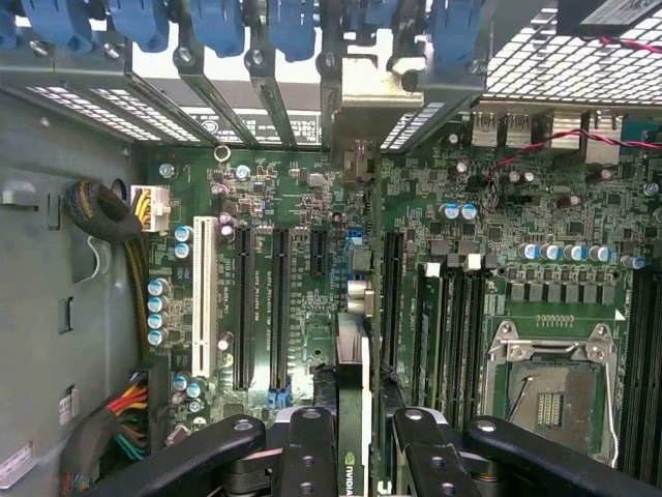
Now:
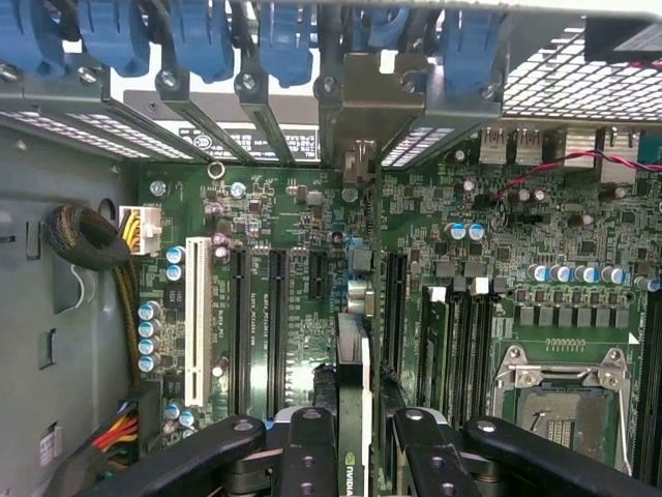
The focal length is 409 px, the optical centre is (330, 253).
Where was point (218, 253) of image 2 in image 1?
[224, 231]
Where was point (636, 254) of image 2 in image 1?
[622, 234]
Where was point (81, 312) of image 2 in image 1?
[95, 283]
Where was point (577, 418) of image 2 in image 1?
[566, 391]
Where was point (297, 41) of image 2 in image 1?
[301, 20]
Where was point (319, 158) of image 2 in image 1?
[319, 142]
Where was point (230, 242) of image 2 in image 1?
[235, 222]
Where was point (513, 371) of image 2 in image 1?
[505, 345]
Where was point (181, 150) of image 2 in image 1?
[190, 131]
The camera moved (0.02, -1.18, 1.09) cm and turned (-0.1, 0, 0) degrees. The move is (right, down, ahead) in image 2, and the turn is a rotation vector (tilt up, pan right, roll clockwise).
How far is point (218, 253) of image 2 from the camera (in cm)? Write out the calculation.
Match in image 1: (224, 231)
Lens distortion: small
With the camera's turn undone = (224, 231) rotated by (0.1, 0, 0) degrees = (224, 230)
Shift in y = 230 - 253 = -23 px
Pixels from centre = 230 - 253 = -23 px
Depth = (focal length * move down - pixels from centre * move ahead) / shift = (409 * (-1.18) - (-23) * 1.09) / (-23) = (-482.62 - (-25.07)) / (-23) = -457.55 / (-23) = 19.9 cm
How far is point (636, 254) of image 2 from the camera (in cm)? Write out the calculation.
Match in image 1: (622, 234)
Lens distortion: small
With the camera's turn undone = (622, 234) rotated by (0.1, 0, 0) degrees = (622, 233)
Shift in y = 233 - 254 = -21 px
Pixels from centre = 233 - 253 = -20 px
Depth = (focal length * move down - pixels from centre * move ahead) / shift = (409 * (-1.18) - (-20) * 1.09) / (-21) = (-482.62 - (-21.8)) / (-21) = -460.82 / (-21) = 21.9 cm
